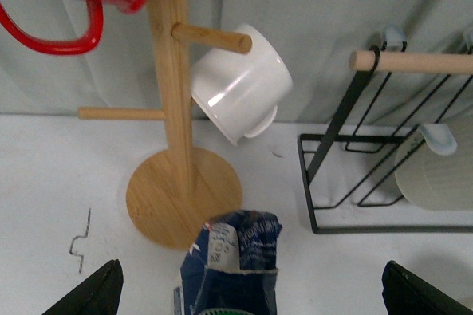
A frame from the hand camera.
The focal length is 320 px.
How far must the end effector move forward until its tips are level with the red mug located at (51, 33), in centimeters?
23.7
Determine whether the wooden mug tree located at (179, 159) is within 30 cm of the end-effector fingertips. Write 1 for yes and 0 for no.
1
Report the horizontal and vertical correction that brings the gripper in line with the red mug located at (51, 33). Report lengths in centimeters. Use signs: + is left and down.
[+15.6, -5.5]
